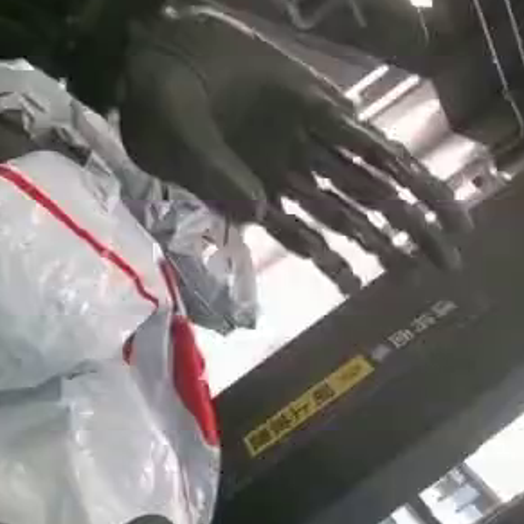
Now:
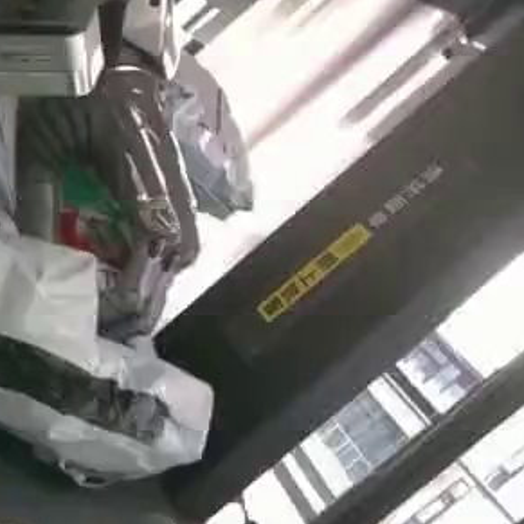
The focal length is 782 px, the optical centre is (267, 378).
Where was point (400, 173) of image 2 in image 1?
[408, 306]
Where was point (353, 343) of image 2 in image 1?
[345, 485]
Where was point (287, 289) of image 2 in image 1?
[277, 421]
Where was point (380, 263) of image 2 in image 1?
[381, 399]
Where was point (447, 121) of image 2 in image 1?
[462, 253]
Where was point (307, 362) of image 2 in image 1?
[292, 503]
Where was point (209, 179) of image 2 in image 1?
[210, 292]
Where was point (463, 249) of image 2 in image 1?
[471, 392]
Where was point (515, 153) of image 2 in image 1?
out of view
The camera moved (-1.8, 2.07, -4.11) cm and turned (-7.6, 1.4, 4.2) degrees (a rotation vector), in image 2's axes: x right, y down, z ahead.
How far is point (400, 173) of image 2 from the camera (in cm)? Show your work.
Match in image 1: (408, 306)
Lens distortion: small
Corrected for the turn = (408, 306) rotated by (7.6, -1.4, -4.2) degrees = (382, 190)
Shift in x = 382 - 400 = -18 px
Pixels from centre = 382 - 267 = 115 px
Depth = (focal length * move right - pixels from centre * move ahead) / shift = (782 * (-1.8) - 115 * (-4.11)) / (-18) = (-1407.6 - (-472.65)) / (-18) = -934.95 / (-18) = 51.9 cm
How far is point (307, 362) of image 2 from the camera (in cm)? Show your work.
Match in image 1: (292, 503)
Lens distortion: small
Corrected for the turn = (292, 503) rotated by (7.6, -1.4, -4.2) degrees = (278, 397)
Shift in y = 397 - 362 = 35 px
Pixels from centre = 397 - 378 = 19 px
Depth = (focal length * move down - pixels from centre * move ahead) / shift = (782 * 2.07 - 19 * (-4.11)) / 35 = (1618.74 - (-78.09)) / 35 = 1696.83 / 35 = 48.5 cm
